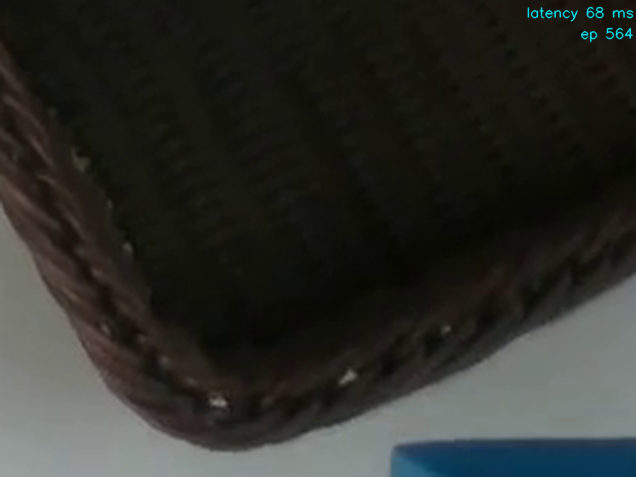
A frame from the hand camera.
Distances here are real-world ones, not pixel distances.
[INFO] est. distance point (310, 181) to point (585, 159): 84 mm
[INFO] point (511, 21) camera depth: 457 mm
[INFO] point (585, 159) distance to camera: 447 mm
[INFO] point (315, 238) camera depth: 410 mm
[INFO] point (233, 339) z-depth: 392 mm
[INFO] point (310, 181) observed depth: 416 mm
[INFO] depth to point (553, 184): 440 mm
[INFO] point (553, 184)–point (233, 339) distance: 109 mm
